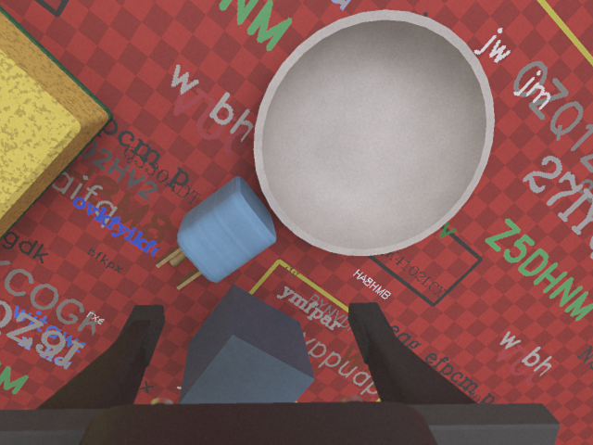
As for the charger located at (221, 233) and the bowl located at (373, 133), the farther away is the bowl.
The camera sees the cube located at (246, 355) at a depth of 6.2 inches.
From the lens, the spot at pixel (486, 6) is about 6.5 inches away.
The actual distance between the bowl located at (373, 133) and the cube located at (246, 355) is close to 4.2 inches.
As for the spot at pixel (233, 10) and the spot at pixel (542, 125), the farther away is the spot at pixel (542, 125).
Measured from the camera, the spot at pixel (118, 54) is 5.9 inches away.
Depth-wise, of the spot at pixel (106, 213) and the spot at pixel (535, 296), the nearer is the spot at pixel (106, 213).
The camera depth at the spot at pixel (496, 45) is 6.8 inches.
